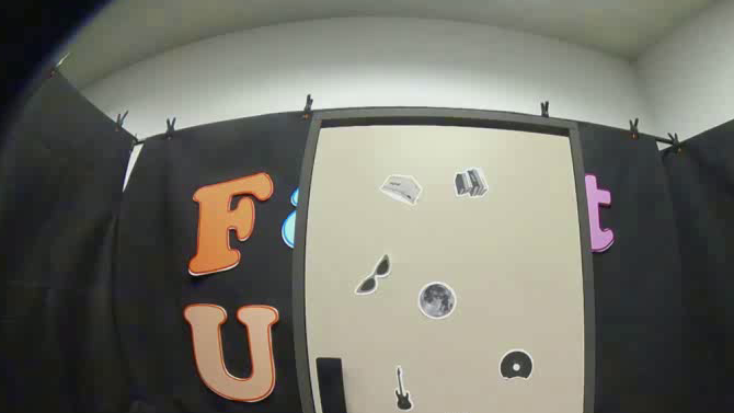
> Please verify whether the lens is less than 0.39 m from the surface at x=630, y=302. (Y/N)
N
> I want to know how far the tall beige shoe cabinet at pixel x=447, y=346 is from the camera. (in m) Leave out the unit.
0.367
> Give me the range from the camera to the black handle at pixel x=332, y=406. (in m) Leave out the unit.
0.342
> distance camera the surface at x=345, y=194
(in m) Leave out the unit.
0.445
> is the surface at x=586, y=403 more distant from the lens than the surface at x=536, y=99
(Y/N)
N
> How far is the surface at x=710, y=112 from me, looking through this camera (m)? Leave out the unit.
0.916
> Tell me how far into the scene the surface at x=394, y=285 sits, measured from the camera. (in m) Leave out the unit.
0.399
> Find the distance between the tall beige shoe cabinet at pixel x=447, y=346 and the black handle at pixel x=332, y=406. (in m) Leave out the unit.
0.157
